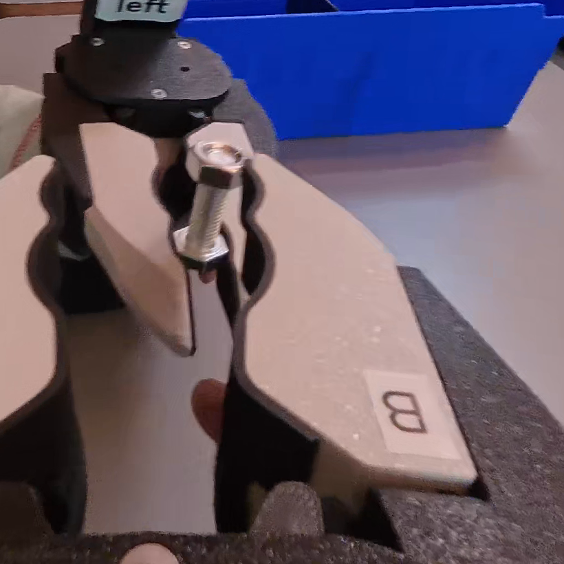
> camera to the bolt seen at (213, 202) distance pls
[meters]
Roughly 0.148 m.
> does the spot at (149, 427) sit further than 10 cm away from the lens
Yes.
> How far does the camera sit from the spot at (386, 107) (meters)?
Roughly 0.430 m.
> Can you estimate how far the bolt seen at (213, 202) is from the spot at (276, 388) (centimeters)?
Roughly 8.1 cm.
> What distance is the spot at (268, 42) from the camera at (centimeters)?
Roughly 35.2 cm.
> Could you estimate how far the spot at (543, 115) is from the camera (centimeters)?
Roughly 50.6 cm.
